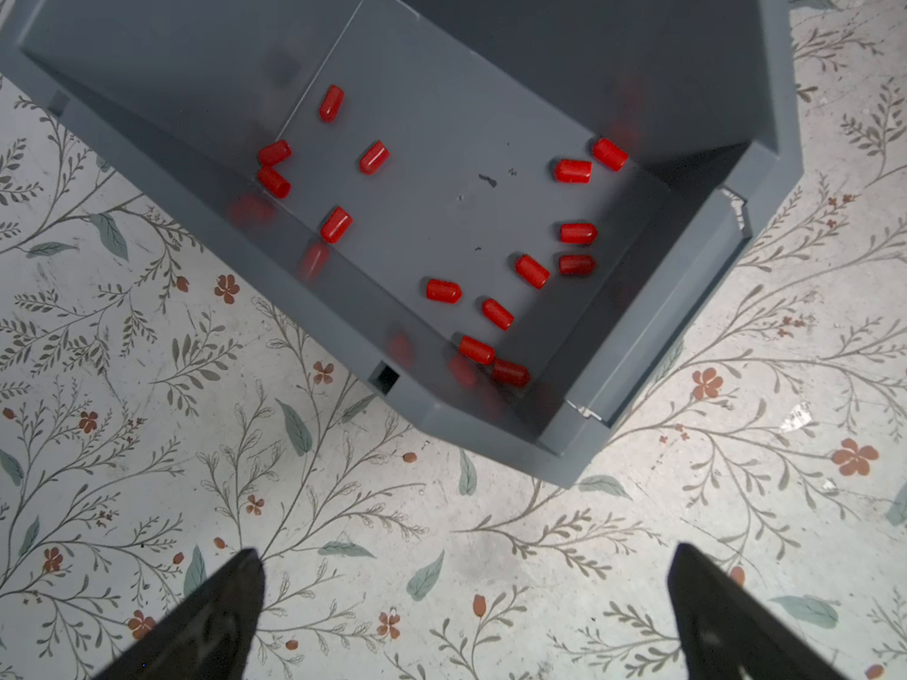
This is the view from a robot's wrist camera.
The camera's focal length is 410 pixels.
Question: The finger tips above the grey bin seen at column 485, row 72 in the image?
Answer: No.

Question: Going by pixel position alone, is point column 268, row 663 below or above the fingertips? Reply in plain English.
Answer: Point column 268, row 663 appears below the fingertips in the picture.

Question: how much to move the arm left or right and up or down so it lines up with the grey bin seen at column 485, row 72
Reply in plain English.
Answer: For the TCP to aim directly at the grey bin, the required in-plane correction is 0.014 m to the right and 0.110 m up.

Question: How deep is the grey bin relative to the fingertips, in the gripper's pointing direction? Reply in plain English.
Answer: The gripper's remaining advance to be level with the grey bin is 0.199 m.

